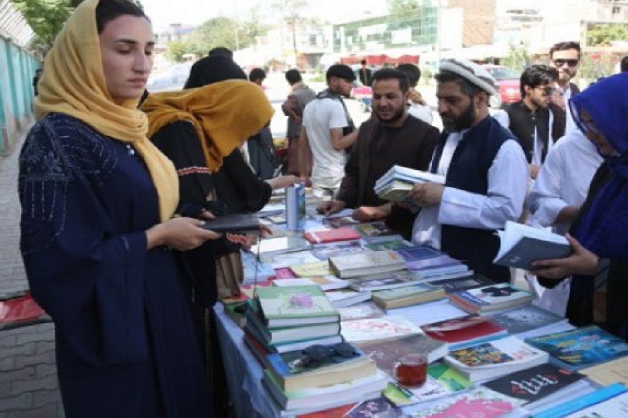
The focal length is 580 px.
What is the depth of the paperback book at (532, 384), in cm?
155.7
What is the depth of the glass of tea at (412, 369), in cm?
155.3
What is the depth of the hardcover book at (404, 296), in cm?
214.6
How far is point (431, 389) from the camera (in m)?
1.55
